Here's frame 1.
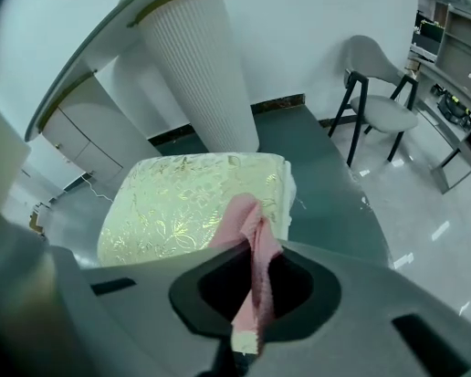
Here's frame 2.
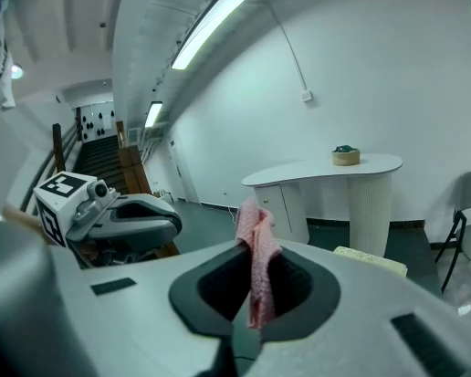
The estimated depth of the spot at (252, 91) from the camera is 1343 mm.
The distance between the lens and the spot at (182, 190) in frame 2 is 4313 mm.
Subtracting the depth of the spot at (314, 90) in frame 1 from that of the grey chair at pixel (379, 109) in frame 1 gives -294 mm.
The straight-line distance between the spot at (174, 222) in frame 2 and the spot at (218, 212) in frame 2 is 2618 mm.
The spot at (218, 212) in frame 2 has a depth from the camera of 2714 mm.
